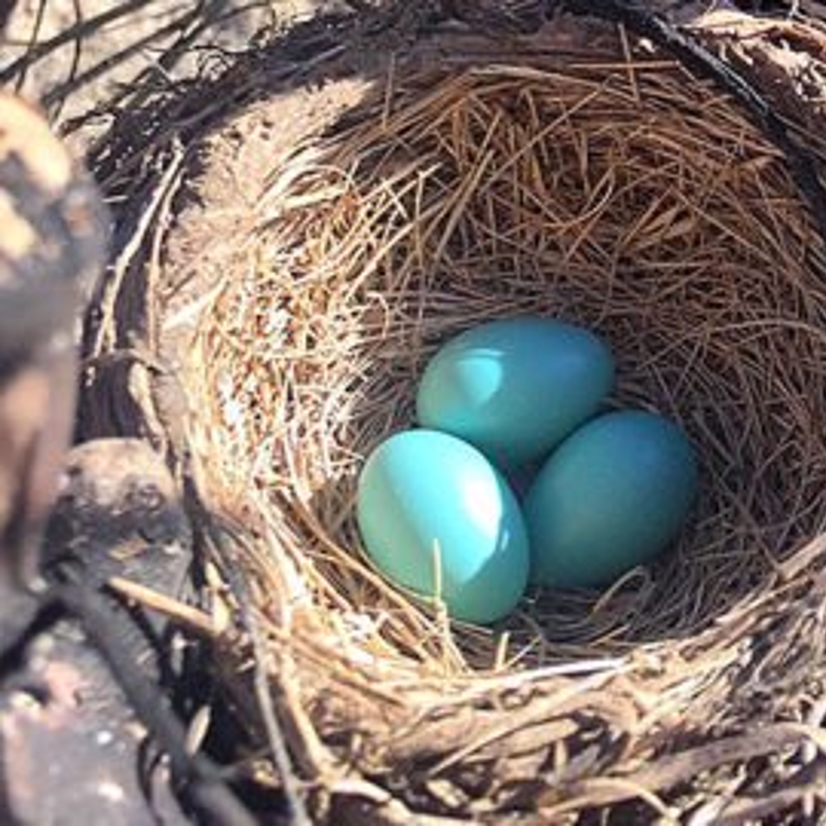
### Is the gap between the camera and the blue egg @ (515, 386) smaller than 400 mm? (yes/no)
No.

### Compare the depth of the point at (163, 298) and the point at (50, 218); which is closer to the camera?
point at (50, 218)

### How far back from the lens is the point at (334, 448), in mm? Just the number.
541

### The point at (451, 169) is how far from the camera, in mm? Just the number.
550

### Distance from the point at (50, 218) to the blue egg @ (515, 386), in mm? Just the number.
169

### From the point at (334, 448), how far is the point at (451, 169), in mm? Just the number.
47

